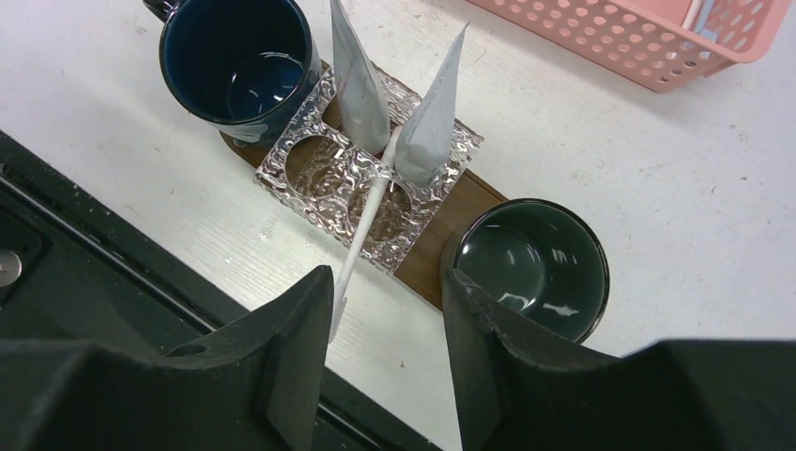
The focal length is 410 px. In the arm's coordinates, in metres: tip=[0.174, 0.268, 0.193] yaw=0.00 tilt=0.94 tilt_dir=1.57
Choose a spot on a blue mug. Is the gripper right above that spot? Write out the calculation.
Blue mug: pixel (238, 52)
Where the gripper would land: (388, 266)
Gap right in the picture ≈ -0.109 m
Gap up in the picture ≈ 0.153 m
Picture right, in the arm's axes = (cos(yaw), sin(yaw)) = (cos(0.00), sin(0.00)) = (1.000, 0.000)
Picture up, in the arm's axes = (-sin(yaw), cos(yaw)) = (0.000, 1.000)
Move = gap right × picture right + gap up × picture up = -0.109 × (1.000, 0.000) + 0.153 × (0.000, 1.000) = (-0.109, 0.153) m
Target = tip + move = (0.174, 0.268) + (-0.109, 0.153) = (0.065, 0.421) m
Distance to move = √((-0.109)² + 0.153²) = 0.188 m
Lined up (within 0.02 m)? 0.188 ≥ 0.02, so no
